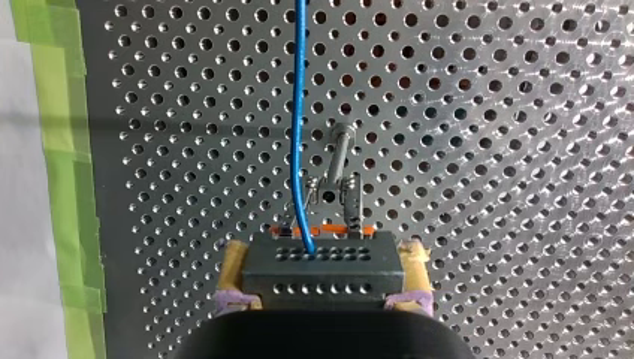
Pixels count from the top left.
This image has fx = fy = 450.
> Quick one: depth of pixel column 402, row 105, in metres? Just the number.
0.318
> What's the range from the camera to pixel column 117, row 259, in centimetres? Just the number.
39.2
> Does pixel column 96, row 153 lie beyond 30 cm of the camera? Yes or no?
yes
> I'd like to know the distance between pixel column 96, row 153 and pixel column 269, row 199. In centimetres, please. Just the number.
14.2
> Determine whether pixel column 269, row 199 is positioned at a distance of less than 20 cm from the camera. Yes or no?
no
